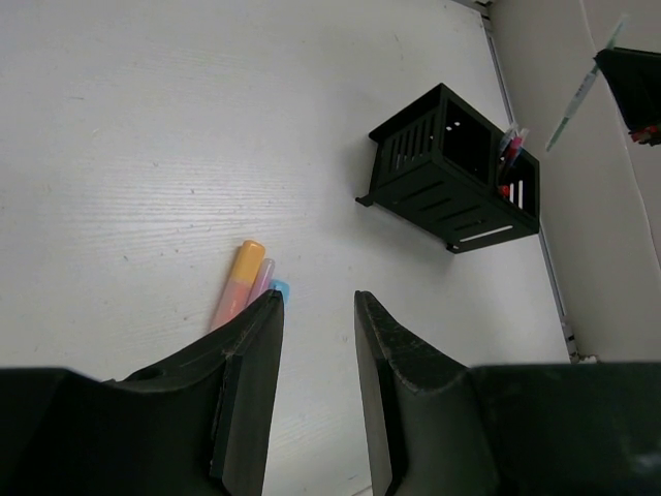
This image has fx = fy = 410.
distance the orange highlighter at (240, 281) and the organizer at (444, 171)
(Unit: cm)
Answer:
Around 22.9 centimeters.
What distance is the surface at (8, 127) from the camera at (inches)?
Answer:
Around 12.5 inches.
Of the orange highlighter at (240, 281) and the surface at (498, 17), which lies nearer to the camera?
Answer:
The orange highlighter at (240, 281).
